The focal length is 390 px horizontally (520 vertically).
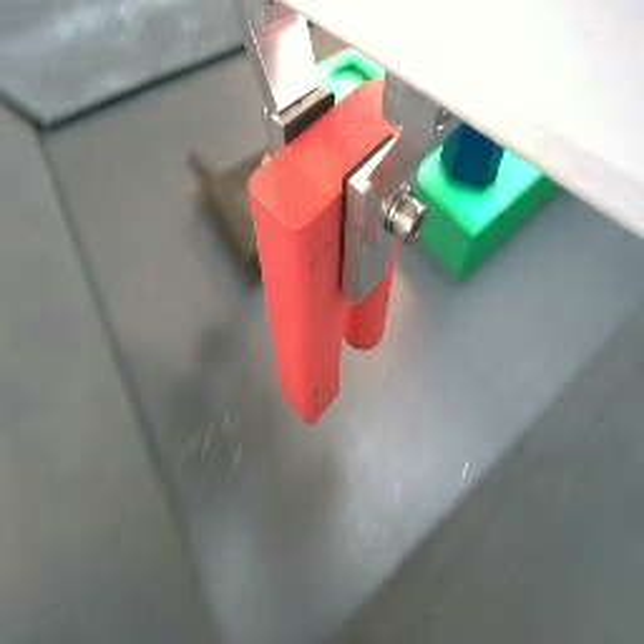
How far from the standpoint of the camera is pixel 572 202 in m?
0.410

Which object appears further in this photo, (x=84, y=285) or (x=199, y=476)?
(x=84, y=285)

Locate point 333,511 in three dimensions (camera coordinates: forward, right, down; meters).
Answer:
(0.270, 0.013, 0.098)

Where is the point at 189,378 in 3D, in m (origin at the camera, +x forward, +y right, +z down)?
(0.315, -0.100, 0.034)

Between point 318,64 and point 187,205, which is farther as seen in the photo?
point 318,64

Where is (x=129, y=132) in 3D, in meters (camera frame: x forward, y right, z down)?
(0.457, -0.217, -0.167)

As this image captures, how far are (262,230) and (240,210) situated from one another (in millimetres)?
274

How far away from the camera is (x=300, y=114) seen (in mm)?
127

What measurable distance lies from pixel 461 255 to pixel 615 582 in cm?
21.1

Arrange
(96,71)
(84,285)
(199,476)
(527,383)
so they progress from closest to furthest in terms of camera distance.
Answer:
(199,476) < (527,383) < (84,285) < (96,71)

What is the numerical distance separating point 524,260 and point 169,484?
0.345 m

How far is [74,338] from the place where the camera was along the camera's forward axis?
0.295 meters

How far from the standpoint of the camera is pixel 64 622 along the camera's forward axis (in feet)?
0.612

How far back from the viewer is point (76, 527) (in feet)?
0.706

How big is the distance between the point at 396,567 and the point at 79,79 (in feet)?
1.692

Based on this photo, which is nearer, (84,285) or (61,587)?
(61,587)

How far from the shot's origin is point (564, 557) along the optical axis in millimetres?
198

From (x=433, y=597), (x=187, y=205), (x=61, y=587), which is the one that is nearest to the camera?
(x=61, y=587)

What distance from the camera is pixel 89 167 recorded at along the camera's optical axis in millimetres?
429

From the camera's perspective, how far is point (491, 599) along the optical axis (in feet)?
0.653

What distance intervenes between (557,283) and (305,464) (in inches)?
10.46

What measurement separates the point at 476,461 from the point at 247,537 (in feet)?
0.552

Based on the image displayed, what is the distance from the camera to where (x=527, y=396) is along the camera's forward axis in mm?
310
